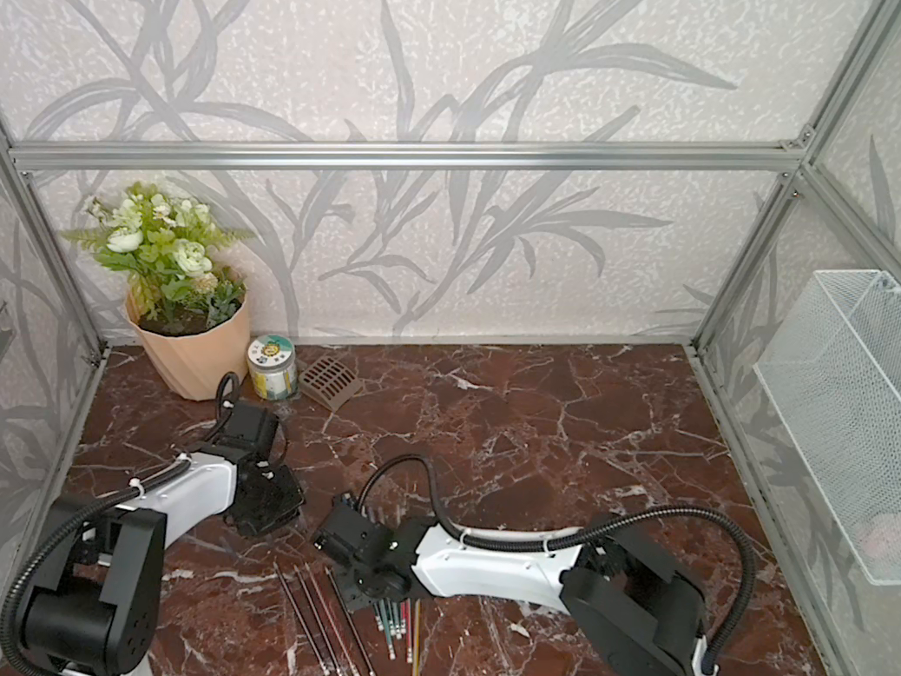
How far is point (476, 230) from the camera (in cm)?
109.4
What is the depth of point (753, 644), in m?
0.875
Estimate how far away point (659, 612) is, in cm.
51.9
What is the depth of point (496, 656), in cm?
86.1
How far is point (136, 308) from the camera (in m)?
1.083
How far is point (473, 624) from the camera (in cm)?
88.7
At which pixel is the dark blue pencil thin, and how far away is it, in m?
(322, 666), 0.847 m
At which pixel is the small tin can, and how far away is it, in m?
(272, 357), 1.098 m
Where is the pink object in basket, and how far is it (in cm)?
(885, 540), 72.7 cm
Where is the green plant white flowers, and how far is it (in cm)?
(179, 284), 100.2 cm
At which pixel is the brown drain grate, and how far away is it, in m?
(326, 377), 1.147 m
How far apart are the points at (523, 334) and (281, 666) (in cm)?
77.2
